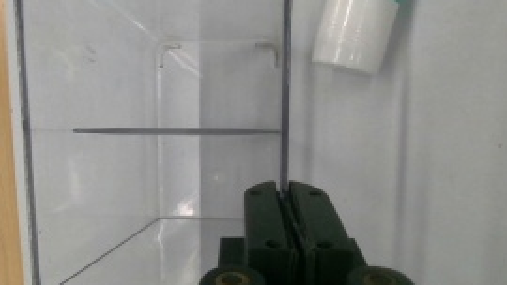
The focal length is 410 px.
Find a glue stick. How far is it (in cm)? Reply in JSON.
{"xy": [363, 15], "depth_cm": 14.0}
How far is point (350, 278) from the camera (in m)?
0.073
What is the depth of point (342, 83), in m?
0.170
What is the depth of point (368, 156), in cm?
16.7
